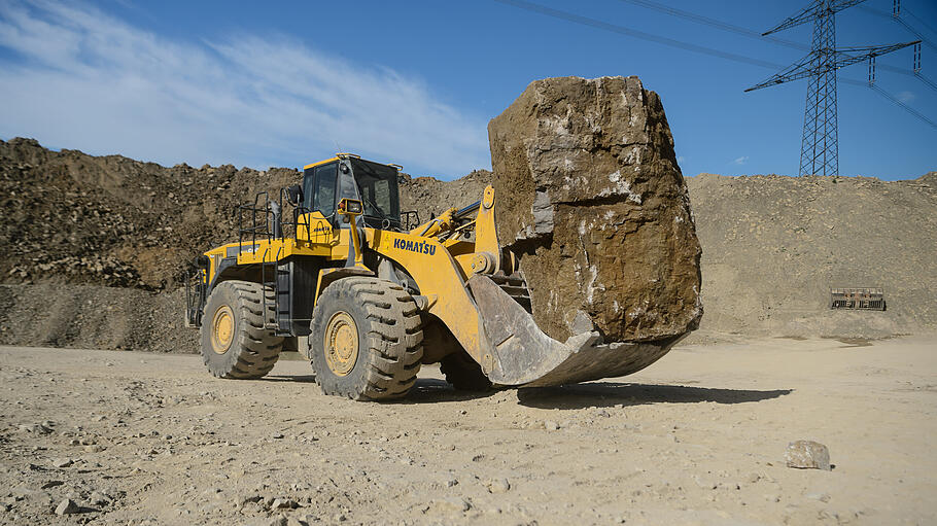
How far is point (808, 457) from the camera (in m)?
3.87
